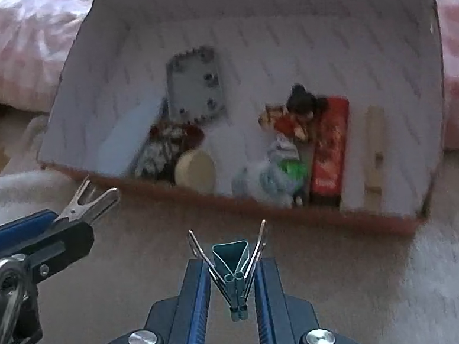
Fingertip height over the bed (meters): 0.07
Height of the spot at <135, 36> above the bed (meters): 0.06
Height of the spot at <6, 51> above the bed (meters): 0.09
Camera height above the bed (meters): 0.19
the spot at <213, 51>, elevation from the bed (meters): 0.06
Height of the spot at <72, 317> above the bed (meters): 0.00
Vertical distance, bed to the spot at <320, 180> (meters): 0.02
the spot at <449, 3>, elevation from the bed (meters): 0.08
